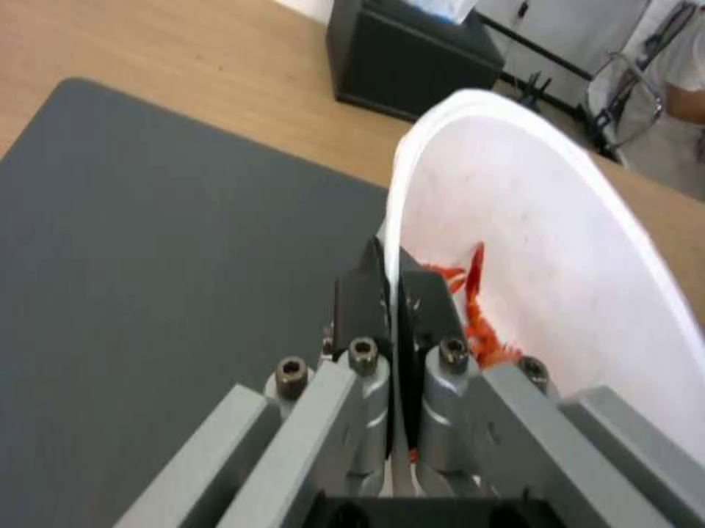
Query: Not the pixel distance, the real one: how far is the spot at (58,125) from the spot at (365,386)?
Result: About 0.334 metres apart.
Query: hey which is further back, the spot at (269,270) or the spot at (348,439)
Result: The spot at (269,270) is the more distant one.
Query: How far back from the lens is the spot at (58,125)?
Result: The camera is 0.289 metres from the spot at (58,125).
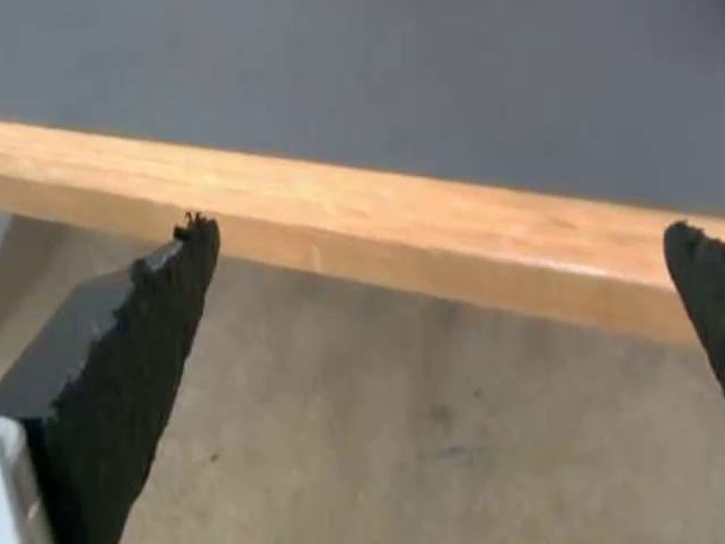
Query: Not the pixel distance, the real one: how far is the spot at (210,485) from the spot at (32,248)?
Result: About 0.699 metres apart.
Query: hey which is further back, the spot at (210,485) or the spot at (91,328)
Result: The spot at (210,485) is the more distant one.
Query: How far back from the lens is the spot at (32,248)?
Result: The camera is 1.379 metres from the spot at (32,248).
